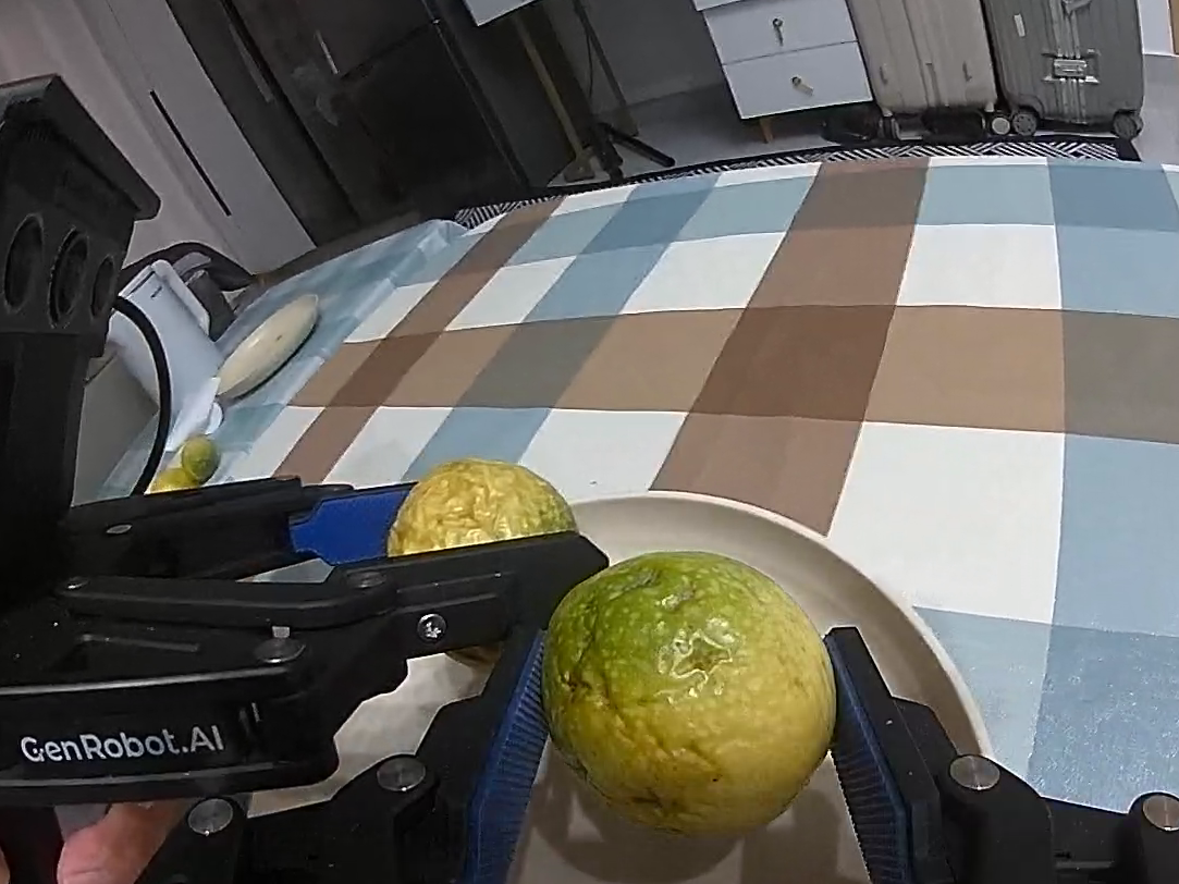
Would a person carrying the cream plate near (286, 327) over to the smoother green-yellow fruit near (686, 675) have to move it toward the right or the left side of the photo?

right

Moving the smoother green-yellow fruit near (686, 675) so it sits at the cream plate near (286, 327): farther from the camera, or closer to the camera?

farther

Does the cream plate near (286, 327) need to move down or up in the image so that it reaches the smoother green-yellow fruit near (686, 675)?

down

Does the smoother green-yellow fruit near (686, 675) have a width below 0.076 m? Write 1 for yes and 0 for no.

1

